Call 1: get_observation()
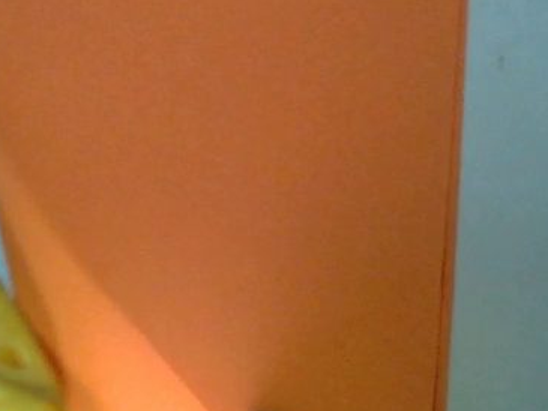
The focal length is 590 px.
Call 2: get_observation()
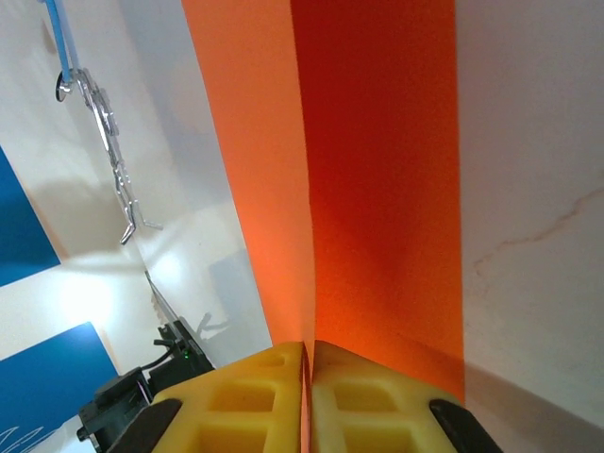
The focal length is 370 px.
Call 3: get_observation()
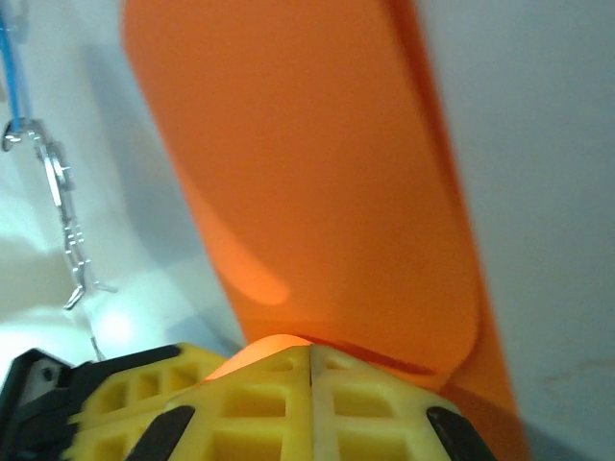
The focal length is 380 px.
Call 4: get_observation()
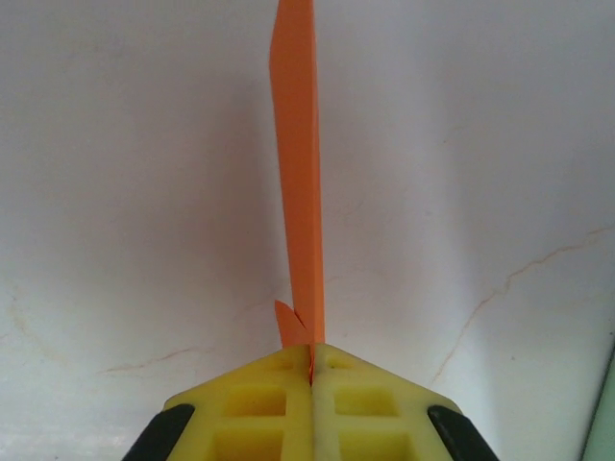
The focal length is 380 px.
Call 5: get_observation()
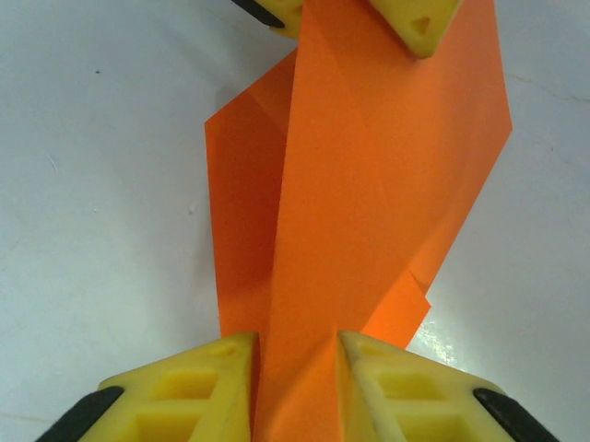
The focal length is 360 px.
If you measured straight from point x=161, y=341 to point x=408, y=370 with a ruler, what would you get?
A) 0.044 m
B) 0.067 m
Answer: B)
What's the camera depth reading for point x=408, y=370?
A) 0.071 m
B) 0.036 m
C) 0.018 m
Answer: A)
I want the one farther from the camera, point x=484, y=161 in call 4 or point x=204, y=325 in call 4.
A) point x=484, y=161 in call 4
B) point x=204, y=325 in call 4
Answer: A)
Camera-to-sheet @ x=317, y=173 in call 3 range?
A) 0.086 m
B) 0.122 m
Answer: A)
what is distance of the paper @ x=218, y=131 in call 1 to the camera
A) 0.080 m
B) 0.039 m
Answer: A)
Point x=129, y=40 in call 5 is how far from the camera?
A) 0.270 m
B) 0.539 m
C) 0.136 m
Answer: C)
